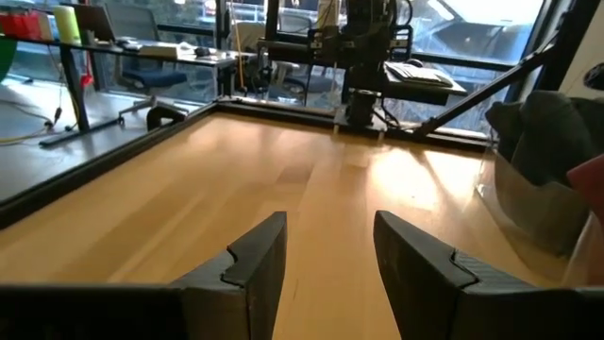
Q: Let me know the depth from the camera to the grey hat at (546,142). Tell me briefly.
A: I'd estimate 37.3cm.
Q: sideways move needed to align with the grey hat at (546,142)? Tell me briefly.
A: About 28.7cm to the right, I think.
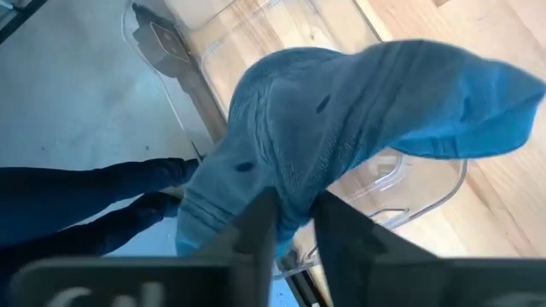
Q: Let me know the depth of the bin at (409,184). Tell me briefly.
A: I'd estimate 27.3cm.
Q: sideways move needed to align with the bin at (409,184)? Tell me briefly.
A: About 12.5cm to the right, I think.
